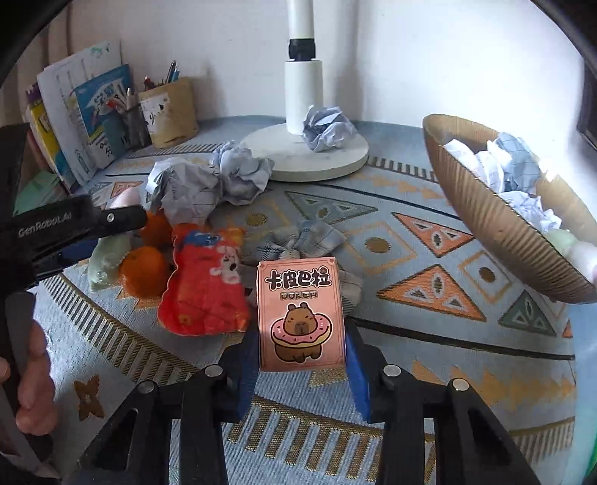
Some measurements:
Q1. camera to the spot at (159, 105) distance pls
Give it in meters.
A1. Approximately 0.286 meters.

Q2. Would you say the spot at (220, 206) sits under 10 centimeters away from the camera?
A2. No.

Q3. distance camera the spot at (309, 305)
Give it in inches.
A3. Approximately 4.1 inches.

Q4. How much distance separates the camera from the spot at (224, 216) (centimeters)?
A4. Approximately 19.9 centimeters.

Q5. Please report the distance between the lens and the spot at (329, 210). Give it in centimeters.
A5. Approximately 19.7 centimeters.

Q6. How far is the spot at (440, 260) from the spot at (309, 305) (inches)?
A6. Approximately 4.5 inches.

